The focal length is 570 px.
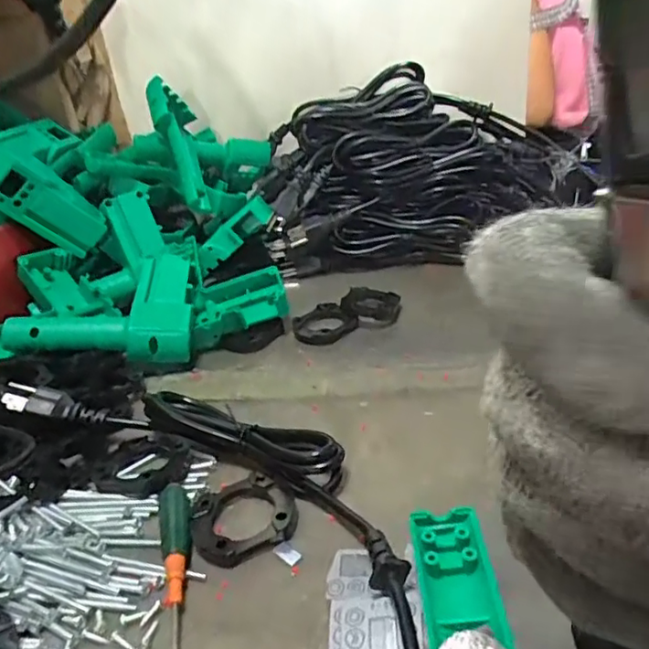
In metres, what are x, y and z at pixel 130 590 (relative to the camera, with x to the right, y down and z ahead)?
(-0.100, 0.137, 0.295)

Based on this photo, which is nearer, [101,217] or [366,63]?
[101,217]

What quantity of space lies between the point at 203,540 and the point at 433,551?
0.13 meters

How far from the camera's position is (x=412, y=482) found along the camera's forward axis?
0.34 meters

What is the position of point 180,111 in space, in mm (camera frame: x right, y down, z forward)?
(-164, -241, 650)

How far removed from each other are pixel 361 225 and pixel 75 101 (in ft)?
1.27

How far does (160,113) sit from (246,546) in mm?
469

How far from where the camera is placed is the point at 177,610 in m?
0.28

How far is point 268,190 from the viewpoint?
64.6 cm

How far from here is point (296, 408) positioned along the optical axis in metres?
0.42

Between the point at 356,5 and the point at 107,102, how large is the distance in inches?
19.09

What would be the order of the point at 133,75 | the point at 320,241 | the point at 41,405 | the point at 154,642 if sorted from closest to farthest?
the point at 154,642 → the point at 41,405 → the point at 320,241 → the point at 133,75

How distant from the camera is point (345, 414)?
1.333 ft

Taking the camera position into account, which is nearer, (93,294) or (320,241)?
(93,294)

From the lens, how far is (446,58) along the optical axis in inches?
41.78

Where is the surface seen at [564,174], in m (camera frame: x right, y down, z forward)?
(0.304, -0.191, 0.725)

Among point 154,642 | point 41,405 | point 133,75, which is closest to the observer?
point 154,642

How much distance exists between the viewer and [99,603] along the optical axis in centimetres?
29.0

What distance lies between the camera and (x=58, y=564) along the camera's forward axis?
1.006ft

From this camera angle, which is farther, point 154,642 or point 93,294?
point 93,294

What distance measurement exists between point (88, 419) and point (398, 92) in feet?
1.58

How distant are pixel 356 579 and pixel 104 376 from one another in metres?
0.28

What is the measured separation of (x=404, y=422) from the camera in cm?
39.0
